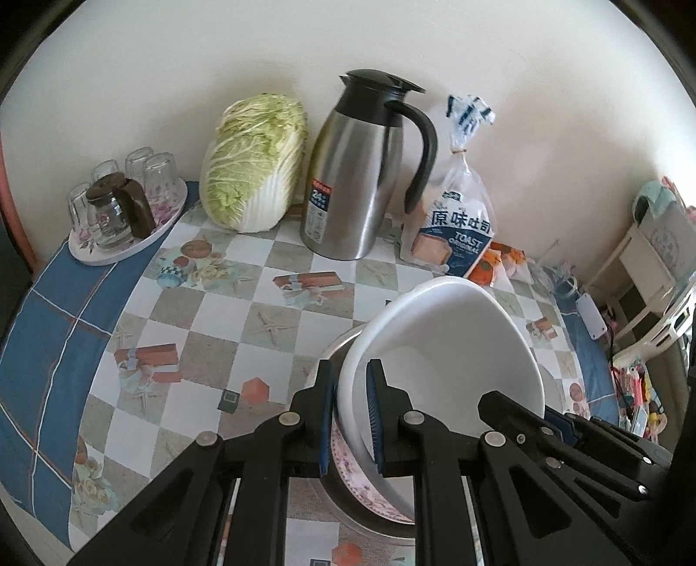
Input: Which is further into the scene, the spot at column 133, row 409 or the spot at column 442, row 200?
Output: the spot at column 442, row 200
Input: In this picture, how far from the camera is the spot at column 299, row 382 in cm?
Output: 28.2 centimeters
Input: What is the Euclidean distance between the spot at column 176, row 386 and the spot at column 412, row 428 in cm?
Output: 27.4 centimeters
